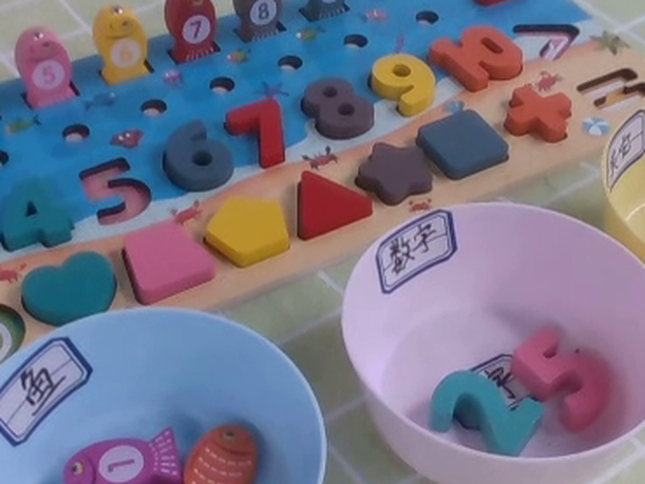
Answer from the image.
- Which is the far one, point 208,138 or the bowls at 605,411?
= point 208,138
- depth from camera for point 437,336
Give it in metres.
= 0.42
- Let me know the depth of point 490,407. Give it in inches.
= 15
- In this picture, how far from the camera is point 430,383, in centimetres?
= 41
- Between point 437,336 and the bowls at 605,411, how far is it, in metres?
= 0.07
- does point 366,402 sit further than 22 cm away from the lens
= yes
